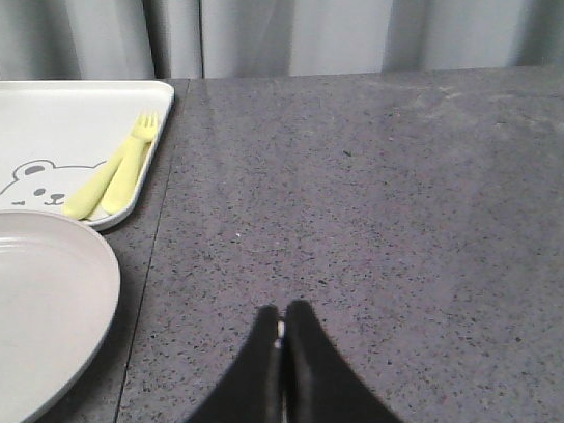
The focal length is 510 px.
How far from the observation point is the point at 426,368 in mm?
304

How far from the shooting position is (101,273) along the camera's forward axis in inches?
13.56

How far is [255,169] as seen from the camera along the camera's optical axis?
475mm

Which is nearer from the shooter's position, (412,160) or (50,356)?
(50,356)

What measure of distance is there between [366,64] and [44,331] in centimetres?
50.1

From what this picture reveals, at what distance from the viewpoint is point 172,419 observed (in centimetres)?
28.0

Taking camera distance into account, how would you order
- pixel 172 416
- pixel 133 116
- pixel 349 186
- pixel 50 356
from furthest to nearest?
pixel 133 116, pixel 349 186, pixel 50 356, pixel 172 416

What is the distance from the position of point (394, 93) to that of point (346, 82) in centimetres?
6.4

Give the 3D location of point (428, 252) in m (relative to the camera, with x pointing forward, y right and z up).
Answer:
(0.383, 0.110, -0.031)

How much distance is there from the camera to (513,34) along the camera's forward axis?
25.74 inches

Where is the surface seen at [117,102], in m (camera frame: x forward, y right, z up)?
(0.579, -0.187, 0.124)

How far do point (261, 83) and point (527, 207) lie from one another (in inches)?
13.57

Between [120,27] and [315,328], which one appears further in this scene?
[120,27]

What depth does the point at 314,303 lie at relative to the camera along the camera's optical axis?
0.344 metres

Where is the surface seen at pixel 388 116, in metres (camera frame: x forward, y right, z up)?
(0.560, 0.117, 0.104)

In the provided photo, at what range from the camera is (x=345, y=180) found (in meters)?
0.460

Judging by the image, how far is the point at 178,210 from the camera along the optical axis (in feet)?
1.394

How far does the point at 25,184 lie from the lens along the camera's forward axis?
1.479 feet

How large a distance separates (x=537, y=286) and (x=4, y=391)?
1.121 feet

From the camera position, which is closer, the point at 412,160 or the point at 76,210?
the point at 76,210

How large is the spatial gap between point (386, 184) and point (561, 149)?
18.9 centimetres

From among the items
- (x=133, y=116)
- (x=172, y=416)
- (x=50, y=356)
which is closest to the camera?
(x=172, y=416)

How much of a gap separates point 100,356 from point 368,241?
0.674 feet
